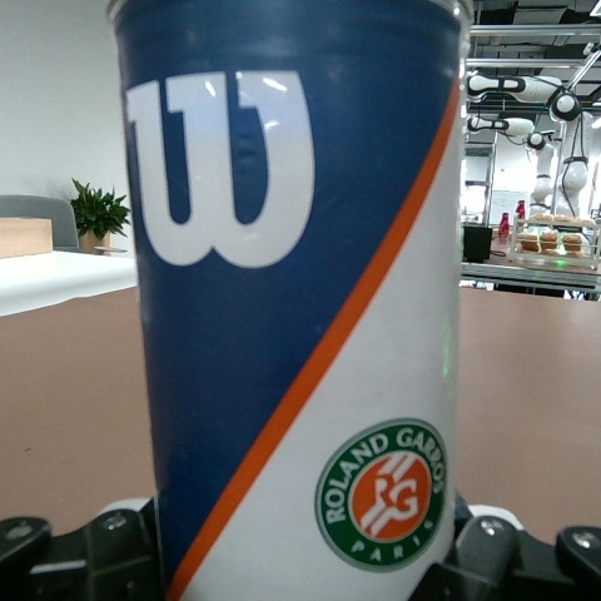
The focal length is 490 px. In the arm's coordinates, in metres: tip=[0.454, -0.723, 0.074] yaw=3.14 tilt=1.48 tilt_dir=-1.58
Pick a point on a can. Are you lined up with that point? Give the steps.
Can: at (292, 125)
Going straight down, the gripper lands: below the picture
Gap right in the picture ≈ -0.003 m
Gap up in the picture ≈ -0.080 m (measured in the arm's xy plane; from this camera angle, the point appears above the landing spot)
Picture right, in the arm's axes = (cos(yaw), sin(yaw)) = (cos(3.14), sin(3.14)) = (-1.000, 0.002)
Picture up, in the arm's axes = (-sin(yaw), cos(yaw)) = (-0.002, -1.000)
Move = gap right × picture right + gap up × picture up = -0.003 × (-1.000, 0.002) + (-0.080) × (-0.002, -1.000) = (0.003, 0.080) m
Goal = tip + move = (0.454, -0.723) + (0.003, 0.080) = (0.457, -0.643) m
Distance to move = √(0.003² + 0.080²) = 0.080 m
Lined up (within 0.02 m)? 0.080 ≥ 0.02, so no
